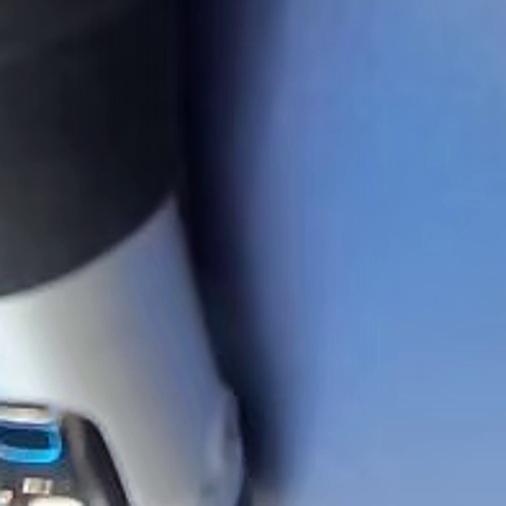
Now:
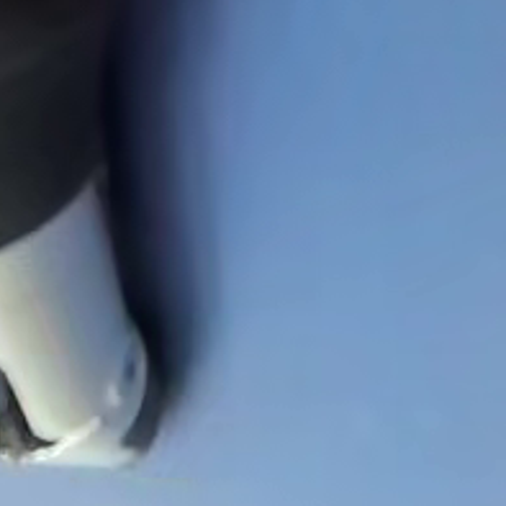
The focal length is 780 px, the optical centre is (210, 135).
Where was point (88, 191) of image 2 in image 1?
on the gripper
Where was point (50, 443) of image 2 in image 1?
on the gripper
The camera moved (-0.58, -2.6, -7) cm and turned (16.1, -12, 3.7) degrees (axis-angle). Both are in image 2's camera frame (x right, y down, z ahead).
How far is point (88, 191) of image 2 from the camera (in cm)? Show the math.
Match in image 1: it moves with the camera, so can't triangulate
Depth ≈ 8.1 cm
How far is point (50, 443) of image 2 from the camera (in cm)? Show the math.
Match in image 1: it moves with the camera, so can't triangulate
Depth ≈ 9.5 cm
